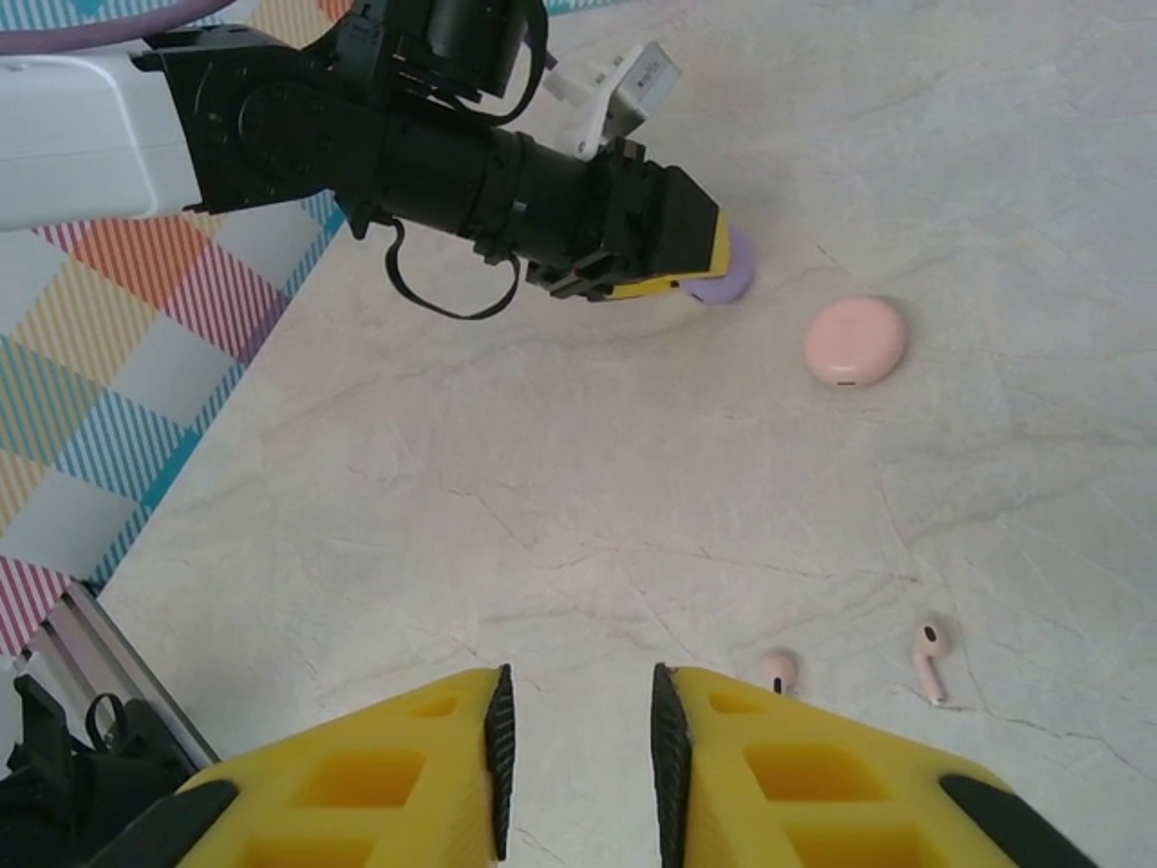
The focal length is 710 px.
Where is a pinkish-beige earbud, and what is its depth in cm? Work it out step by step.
Position in the image: (930, 646)
Edges: (931, 622), (931, 700)
Span in the image = 700 - 622 = 78 px
Actual span ≈ 3.1 cm
Depth = focal length · actual span / span in the image = 710 · 3.1 / 78 = 28.2 cm
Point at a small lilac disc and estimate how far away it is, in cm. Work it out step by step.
Position in the image: (713, 290)
Edges: (699, 300), (749, 245)
Span in the image = √((749 - 699)² + (300 - 245)²) = 74 px
Actual span ≈ 4.6 cm
Depth = focal length · actual span / span in the image = 710 · 4.6 / 74 = 44.1 cm
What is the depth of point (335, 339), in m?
0.640
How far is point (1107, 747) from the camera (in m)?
0.252
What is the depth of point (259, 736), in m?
0.464
